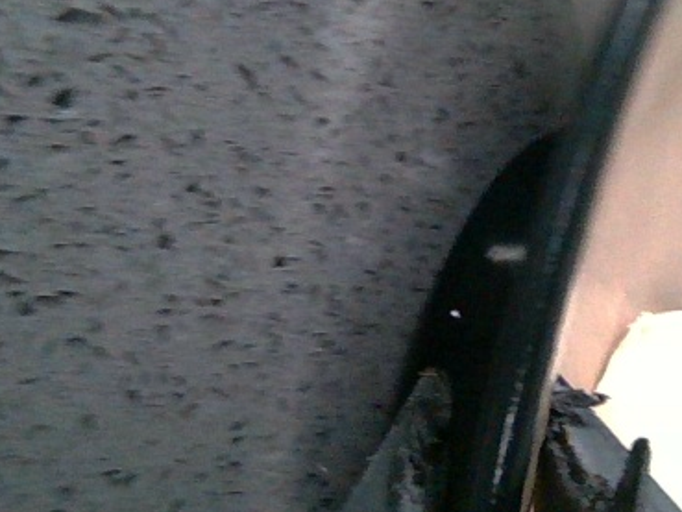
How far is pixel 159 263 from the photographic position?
0.311ft

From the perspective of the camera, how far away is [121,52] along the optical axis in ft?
0.275

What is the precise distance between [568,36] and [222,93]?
91 millimetres

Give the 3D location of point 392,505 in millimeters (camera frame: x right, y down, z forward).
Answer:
(5, 24, 72)

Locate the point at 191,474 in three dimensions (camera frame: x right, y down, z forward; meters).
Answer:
(-0.021, 0.031, 0.108)

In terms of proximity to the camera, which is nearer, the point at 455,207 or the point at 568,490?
the point at 568,490

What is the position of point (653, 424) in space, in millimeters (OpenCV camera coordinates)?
(54, 29, 124)

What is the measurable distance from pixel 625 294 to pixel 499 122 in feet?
0.162

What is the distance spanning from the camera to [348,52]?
0.109 metres

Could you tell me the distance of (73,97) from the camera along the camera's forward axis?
8.1 centimetres

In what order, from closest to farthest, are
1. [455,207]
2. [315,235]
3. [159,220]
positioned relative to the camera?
[159,220] → [315,235] → [455,207]

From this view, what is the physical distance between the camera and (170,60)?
0.088 metres

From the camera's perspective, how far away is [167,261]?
3.76 inches

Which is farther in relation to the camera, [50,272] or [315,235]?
[315,235]

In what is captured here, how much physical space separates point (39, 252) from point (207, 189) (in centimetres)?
2.2

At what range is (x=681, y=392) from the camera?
0.128 m

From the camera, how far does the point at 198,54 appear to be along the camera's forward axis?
0.298ft

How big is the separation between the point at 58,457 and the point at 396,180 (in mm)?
65

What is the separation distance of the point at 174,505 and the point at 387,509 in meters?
0.047

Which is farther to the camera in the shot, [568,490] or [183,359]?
[183,359]

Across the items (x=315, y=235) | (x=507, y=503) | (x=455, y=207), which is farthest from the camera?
(x=455, y=207)

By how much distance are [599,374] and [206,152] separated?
3.72 inches

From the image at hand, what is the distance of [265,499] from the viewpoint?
120 mm
